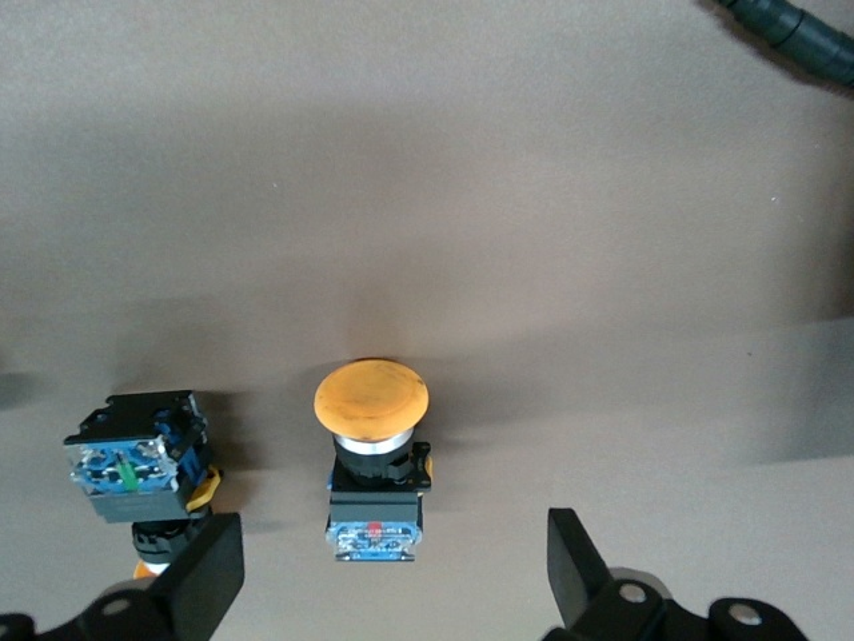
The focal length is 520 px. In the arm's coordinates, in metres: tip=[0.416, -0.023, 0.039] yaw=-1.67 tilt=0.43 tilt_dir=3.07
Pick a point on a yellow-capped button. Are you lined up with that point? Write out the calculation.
Yellow-capped button: pixel (372, 454)
Spot straight below the gripper: (400, 474)
Gap right in the picture ~ -0.009 m
Gap up in the picture ~ 0.011 m
Picture right, in the arm's axes = (cos(yaw), sin(yaw)) = (cos(-1.67), sin(-1.67)) = (-0.099, -0.995)
Picture up, in the arm's axes = (-sin(yaw), cos(yaw)) = (0.995, -0.099)
Move = gap right * picture right + gap up * picture up = -0.009 * (-0.099, -0.995) + 0.011 * (0.995, -0.099) = (0.012, 0.008) m
Target = tip + move = (0.416, -0.023) + (0.012, 0.008) = (0.428, -0.015) m
Length of the move = sqrt(0.012**2 + 0.008**2) = 0.014 m
Lined up (within 0.02 m)? 0.014 < 0.02, so yes
